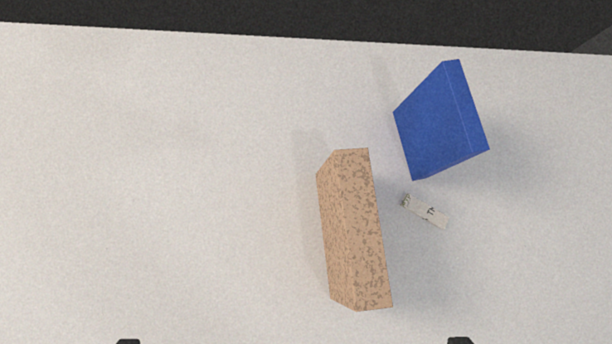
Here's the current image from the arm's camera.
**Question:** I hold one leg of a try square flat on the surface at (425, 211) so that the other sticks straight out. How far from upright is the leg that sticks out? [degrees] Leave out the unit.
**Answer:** 1

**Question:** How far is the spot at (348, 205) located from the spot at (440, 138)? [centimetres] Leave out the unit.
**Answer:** 12.8

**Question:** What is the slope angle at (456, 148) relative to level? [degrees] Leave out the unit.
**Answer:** 90

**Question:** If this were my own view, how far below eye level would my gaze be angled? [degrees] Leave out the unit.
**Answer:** 73

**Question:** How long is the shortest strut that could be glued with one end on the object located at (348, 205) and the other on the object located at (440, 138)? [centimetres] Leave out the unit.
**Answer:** 8.4

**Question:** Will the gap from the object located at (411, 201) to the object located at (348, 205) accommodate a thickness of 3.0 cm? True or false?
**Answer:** true

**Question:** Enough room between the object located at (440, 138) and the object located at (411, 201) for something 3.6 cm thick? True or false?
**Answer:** false

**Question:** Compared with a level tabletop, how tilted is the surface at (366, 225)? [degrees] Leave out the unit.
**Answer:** 0

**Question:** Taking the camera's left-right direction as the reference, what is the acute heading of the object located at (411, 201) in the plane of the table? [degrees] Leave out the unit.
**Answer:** 29

